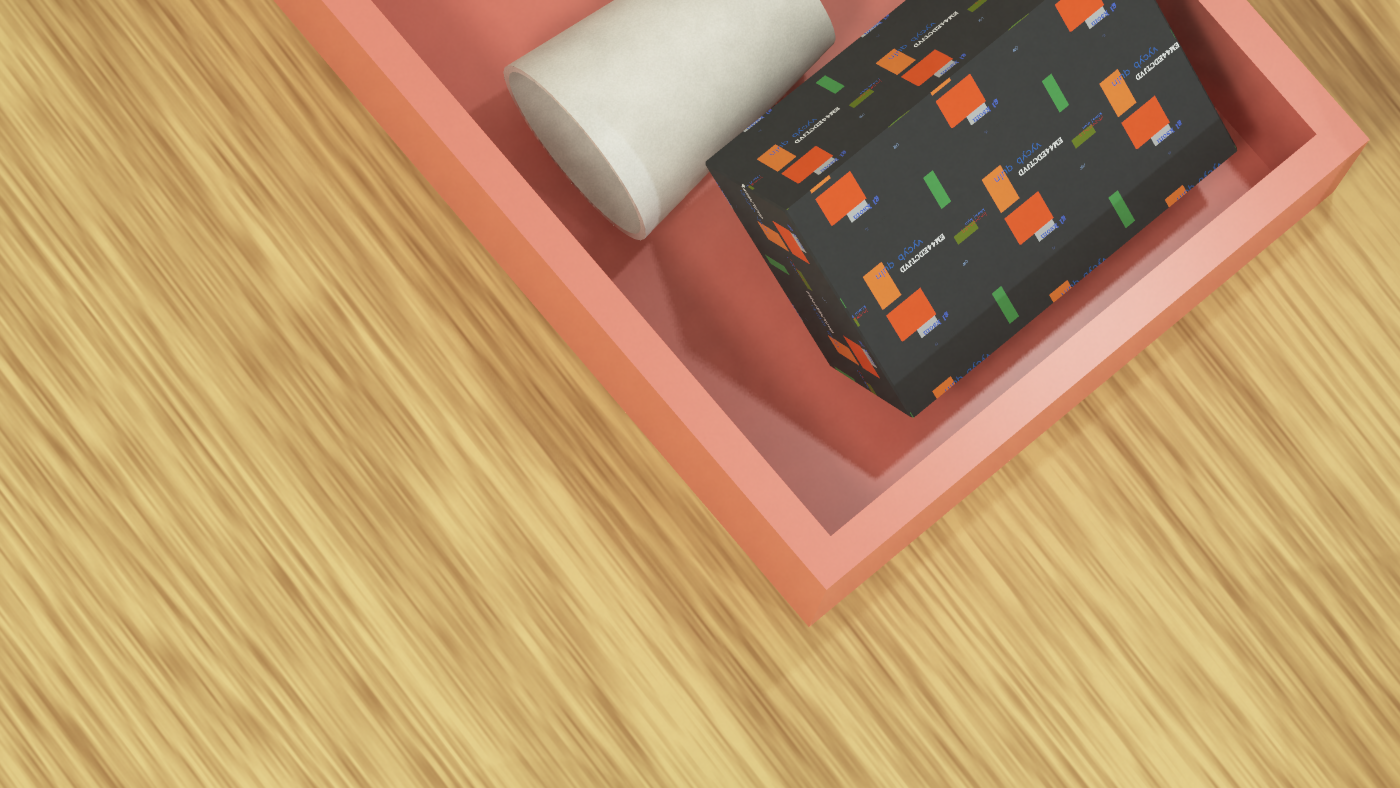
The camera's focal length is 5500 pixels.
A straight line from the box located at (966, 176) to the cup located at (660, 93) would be 11 cm long.
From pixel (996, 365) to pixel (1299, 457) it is 12 cm.
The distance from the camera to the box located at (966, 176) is 196 cm.
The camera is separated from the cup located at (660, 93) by 198 cm.
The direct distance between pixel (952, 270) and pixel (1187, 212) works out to 13 cm.
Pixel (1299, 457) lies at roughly 204 cm from the camera.
